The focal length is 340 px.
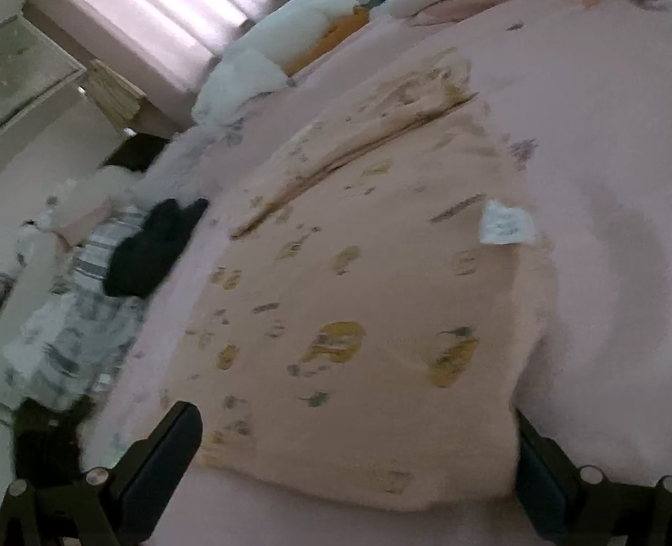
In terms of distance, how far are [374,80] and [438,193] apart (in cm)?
34.2

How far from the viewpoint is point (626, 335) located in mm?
73

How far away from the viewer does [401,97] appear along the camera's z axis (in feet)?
1.01

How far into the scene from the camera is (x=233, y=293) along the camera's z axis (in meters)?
0.31

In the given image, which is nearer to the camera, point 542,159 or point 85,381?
point 542,159

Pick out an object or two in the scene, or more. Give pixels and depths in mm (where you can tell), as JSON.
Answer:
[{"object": "pink bedspread", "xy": [648, 290]}, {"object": "cream printed garment", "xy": [368, 307], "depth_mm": 165}]

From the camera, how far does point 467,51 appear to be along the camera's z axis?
0.991 feet

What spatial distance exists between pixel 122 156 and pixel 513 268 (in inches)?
63.53

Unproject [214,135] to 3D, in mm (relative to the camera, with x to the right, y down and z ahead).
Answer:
(-313, -363, 787)

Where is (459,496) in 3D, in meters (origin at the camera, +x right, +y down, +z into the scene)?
(0.036, 0.064, 0.077)

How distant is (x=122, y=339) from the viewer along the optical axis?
575 mm

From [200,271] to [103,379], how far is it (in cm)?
31.8

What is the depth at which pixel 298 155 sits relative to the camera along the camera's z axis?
1.496 ft

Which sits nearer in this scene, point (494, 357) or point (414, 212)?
point (494, 357)

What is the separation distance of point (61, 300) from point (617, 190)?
1.08 metres

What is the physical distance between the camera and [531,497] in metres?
0.06

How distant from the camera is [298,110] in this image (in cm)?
60.7

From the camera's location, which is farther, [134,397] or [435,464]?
[134,397]
